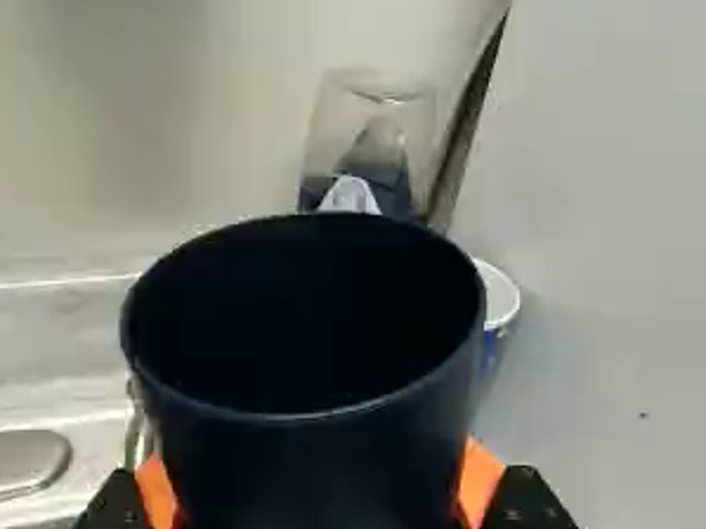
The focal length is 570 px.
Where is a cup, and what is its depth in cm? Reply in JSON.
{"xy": [303, 348], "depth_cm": 16.4}
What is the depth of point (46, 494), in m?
0.37
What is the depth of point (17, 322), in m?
0.41
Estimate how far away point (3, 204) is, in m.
0.38
